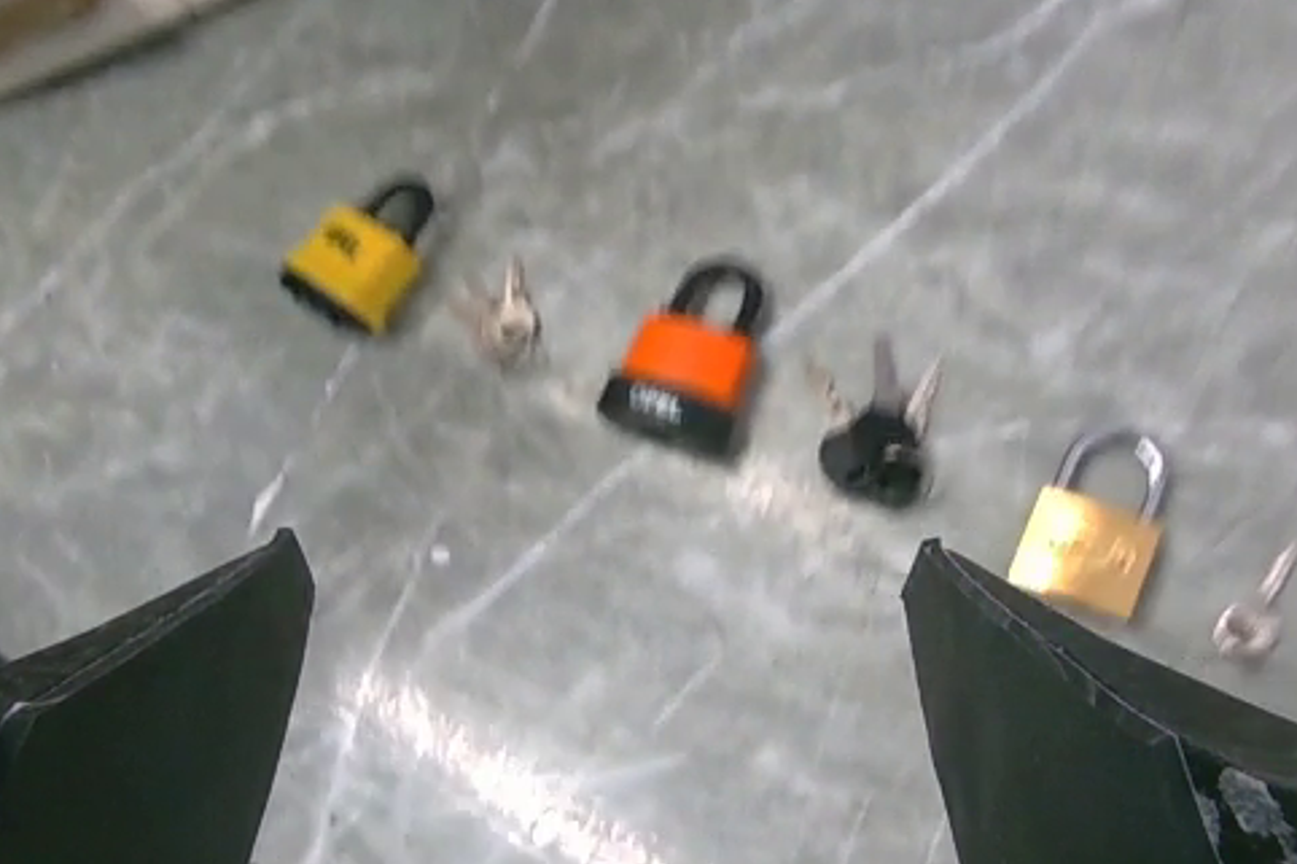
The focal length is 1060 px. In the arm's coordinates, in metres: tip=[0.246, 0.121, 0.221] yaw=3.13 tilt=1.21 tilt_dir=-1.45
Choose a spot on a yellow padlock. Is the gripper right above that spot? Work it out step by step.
Yellow padlock: pixel (356, 267)
Going straight down, the gripper lands at: (853, 691)
Offset right in the picture ≈ -0.179 m
Offset up in the picture ≈ 0.165 m
Picture right, in the arm's axes = (cos(yaw), sin(yaw)) = (cos(3.13), sin(3.13)) = (-1.000, 0.012)
Picture up, in the arm's axes = (-sin(yaw), cos(yaw)) = (-0.012, -1.000)
Move = offset right × picture right + offset up × picture up = -0.179 × (-1.000, 0.012) + 0.165 × (-0.012, -1.000) = (0.177, -0.167) m
Goal = tip + move = (0.246, 0.121) + (0.177, -0.167) = (0.423, -0.046) m
Length of the move = √(0.177² + (-0.167)²) = 0.243 m
Lined up (within 0.02 m)? 0.243 ≥ 0.02, so no
